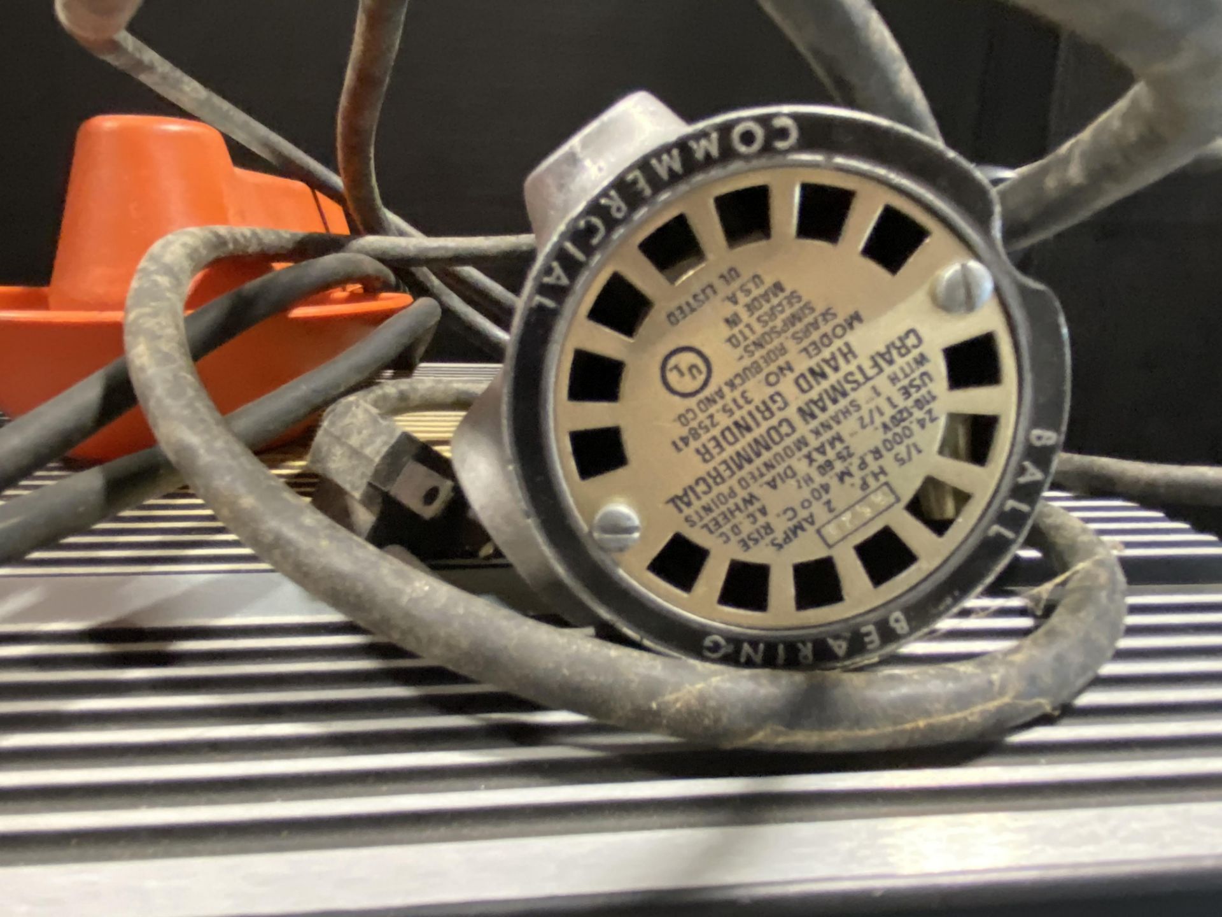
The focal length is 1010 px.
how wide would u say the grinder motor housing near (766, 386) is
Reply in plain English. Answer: 7.8cm or so.
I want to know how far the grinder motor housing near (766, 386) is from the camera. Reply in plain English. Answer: Depth: 14.1cm.
